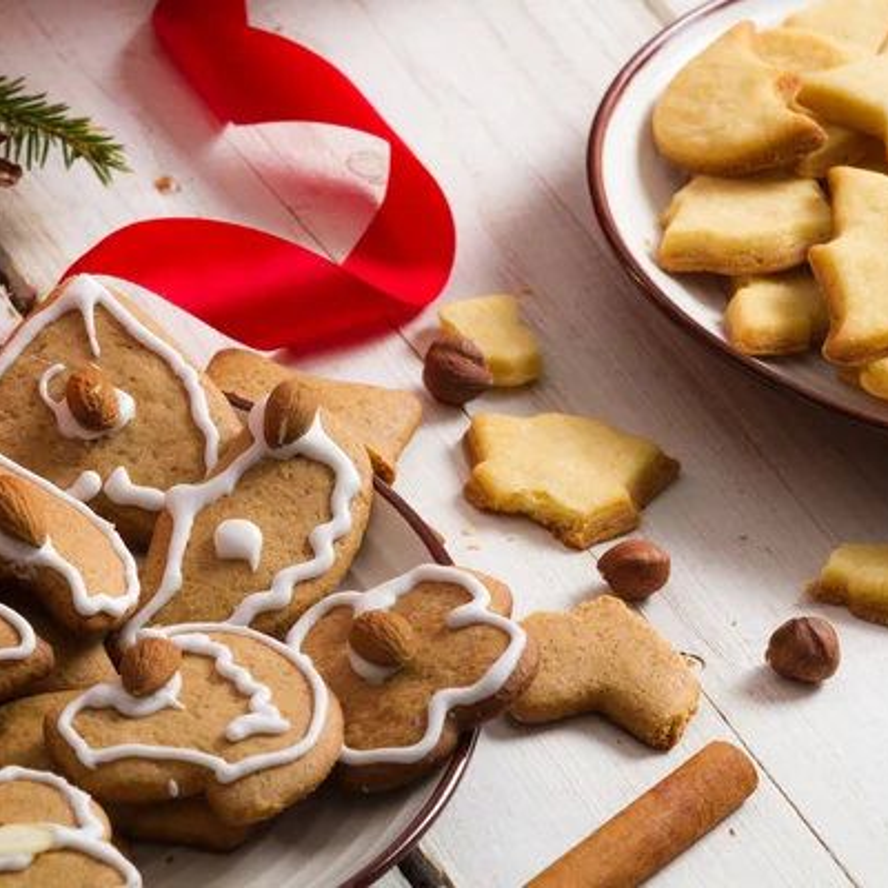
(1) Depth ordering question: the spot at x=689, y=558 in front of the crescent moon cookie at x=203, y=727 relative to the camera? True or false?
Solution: false
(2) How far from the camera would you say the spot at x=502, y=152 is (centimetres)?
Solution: about 79.5 centimetres
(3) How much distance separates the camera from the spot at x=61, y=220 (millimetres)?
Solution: about 758 millimetres
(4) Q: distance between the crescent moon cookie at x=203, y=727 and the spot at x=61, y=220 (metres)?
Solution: about 0.236 metres
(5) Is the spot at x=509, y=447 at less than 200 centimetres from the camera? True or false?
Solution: true
